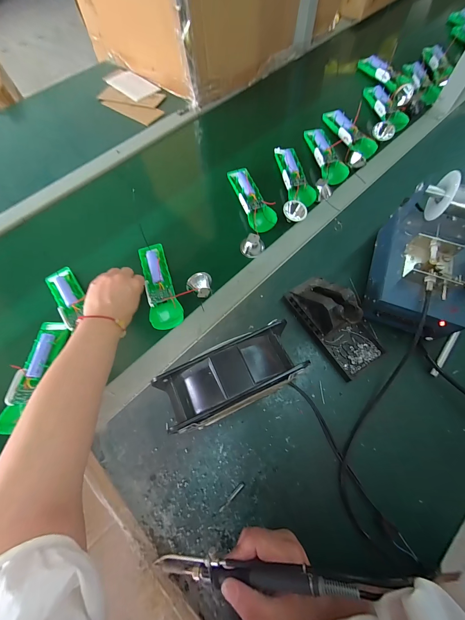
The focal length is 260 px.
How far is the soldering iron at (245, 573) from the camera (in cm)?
24.3
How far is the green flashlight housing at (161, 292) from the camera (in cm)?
43.5
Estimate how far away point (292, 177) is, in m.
0.50
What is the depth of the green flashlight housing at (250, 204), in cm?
49.6
